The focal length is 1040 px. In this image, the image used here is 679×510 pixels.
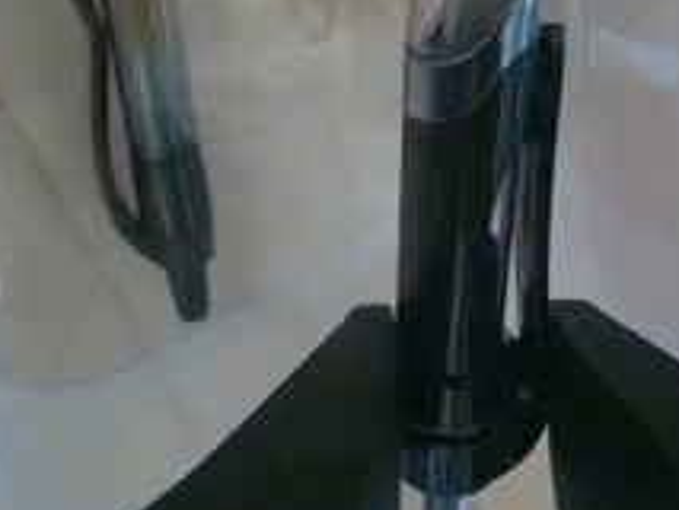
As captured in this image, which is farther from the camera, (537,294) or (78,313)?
(78,313)

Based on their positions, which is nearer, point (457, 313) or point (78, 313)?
point (457, 313)

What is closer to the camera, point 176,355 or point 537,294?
point 537,294

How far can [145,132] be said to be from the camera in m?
0.15

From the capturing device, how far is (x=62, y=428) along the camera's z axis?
0.572 ft

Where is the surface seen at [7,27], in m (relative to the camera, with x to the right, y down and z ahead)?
(-0.046, -0.031, 0.142)

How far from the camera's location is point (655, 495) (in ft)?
0.25

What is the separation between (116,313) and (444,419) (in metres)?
0.08

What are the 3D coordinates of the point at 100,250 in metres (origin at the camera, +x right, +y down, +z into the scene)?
(-0.037, -0.001, 0.163)

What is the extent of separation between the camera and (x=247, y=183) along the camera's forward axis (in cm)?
17.0

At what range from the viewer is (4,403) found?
167 millimetres

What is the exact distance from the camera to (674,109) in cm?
20.9

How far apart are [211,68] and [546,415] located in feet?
0.26

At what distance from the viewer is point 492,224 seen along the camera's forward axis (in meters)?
0.10

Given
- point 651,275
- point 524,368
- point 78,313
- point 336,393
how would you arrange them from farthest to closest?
point 651,275
point 78,313
point 524,368
point 336,393

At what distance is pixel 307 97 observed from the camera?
168mm

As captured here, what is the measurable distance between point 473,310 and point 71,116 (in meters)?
0.08

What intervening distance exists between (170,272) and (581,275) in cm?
9.5

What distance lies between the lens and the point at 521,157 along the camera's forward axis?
9.5cm

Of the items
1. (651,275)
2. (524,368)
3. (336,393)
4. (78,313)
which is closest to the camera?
(336,393)

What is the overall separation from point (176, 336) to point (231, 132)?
0.04m

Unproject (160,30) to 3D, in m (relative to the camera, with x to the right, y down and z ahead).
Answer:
(-0.026, -0.033, 0.150)

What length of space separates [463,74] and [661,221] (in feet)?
0.47
